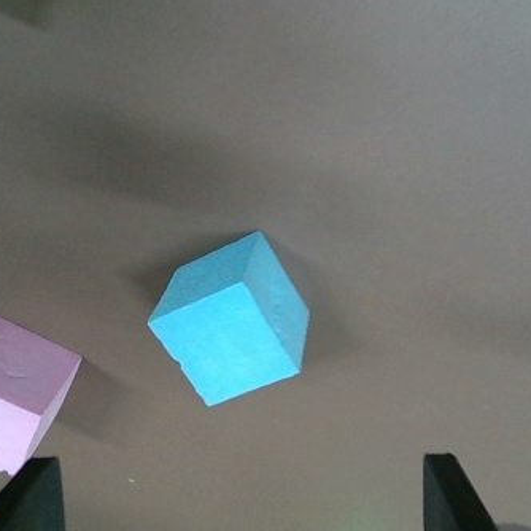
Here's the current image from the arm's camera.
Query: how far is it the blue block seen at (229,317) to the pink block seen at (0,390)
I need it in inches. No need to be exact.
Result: 6 inches
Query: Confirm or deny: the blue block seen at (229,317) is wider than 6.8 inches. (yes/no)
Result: No
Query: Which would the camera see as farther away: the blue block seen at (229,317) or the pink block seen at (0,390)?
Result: The pink block
